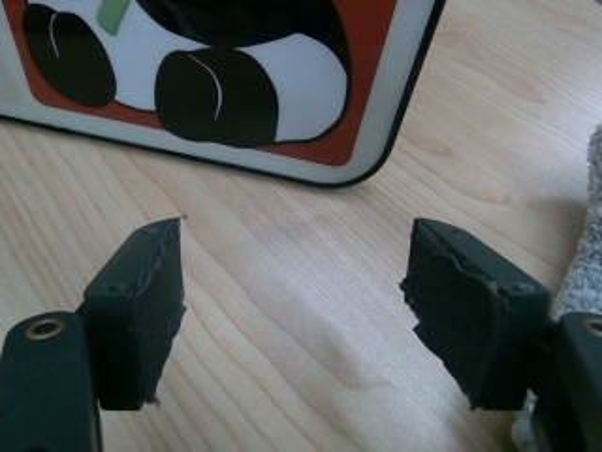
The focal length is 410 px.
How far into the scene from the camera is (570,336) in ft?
0.22

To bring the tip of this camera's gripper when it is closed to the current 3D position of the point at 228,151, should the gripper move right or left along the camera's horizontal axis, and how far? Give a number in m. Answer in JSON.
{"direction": "left", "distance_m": 0.029}

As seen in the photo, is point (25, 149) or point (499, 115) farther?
point (499, 115)

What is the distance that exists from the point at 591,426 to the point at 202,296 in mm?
131

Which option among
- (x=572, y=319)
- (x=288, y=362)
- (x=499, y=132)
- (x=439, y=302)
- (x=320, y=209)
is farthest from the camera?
(x=499, y=132)

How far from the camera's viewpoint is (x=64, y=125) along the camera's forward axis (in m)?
0.18

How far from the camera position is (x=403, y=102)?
14.6 cm

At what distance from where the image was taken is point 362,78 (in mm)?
140

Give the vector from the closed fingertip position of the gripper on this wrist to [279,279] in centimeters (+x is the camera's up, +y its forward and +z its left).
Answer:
(-1.3, 5.5, 0.7)

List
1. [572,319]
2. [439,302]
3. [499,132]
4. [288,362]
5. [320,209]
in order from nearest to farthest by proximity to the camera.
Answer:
[572,319], [439,302], [288,362], [320,209], [499,132]

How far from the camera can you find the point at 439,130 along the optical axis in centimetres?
20.1

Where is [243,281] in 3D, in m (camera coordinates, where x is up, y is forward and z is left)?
(-0.023, 0.166, 0.024)

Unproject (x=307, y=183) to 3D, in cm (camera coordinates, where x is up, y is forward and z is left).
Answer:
(1.9, 18.2, -0.2)

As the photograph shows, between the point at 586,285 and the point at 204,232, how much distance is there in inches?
5.71

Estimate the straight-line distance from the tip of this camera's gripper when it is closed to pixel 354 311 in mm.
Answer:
62

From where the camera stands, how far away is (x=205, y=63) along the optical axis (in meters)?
0.15

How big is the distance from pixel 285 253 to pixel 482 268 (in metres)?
0.10

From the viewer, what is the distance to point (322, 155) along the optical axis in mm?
165

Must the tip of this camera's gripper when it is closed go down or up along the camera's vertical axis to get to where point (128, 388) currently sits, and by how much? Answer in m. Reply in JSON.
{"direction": "down", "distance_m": 0.018}

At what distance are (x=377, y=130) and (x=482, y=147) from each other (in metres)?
0.07

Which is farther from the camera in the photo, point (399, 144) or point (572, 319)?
point (399, 144)

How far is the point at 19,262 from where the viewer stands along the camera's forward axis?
164 millimetres

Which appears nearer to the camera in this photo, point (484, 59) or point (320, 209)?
point (320, 209)

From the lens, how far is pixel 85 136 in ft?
0.62

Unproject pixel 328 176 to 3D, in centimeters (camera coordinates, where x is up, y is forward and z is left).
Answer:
(2.1, 17.2, -1.1)

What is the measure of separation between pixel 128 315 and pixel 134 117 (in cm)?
13.1

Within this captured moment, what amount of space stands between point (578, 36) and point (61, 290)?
28.5cm
